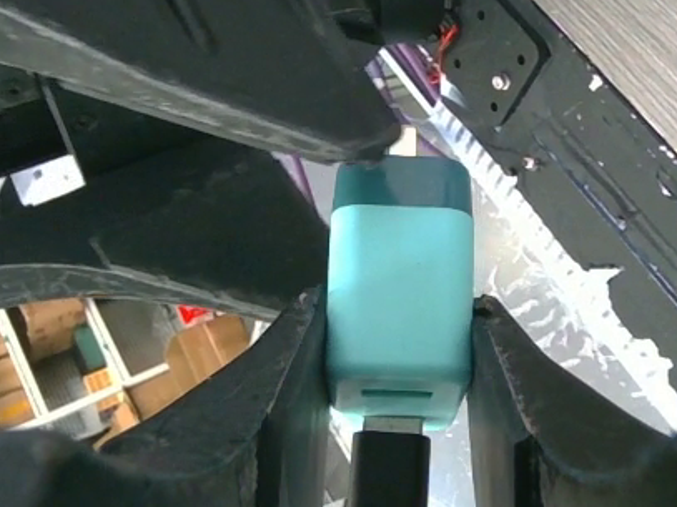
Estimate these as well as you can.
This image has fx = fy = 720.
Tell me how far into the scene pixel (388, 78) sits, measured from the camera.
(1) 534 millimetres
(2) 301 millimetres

1

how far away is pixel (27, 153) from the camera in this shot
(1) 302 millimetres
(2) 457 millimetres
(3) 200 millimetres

3

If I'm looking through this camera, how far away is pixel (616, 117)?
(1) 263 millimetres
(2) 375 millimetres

2

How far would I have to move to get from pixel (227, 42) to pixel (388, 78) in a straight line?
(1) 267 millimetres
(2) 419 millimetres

2

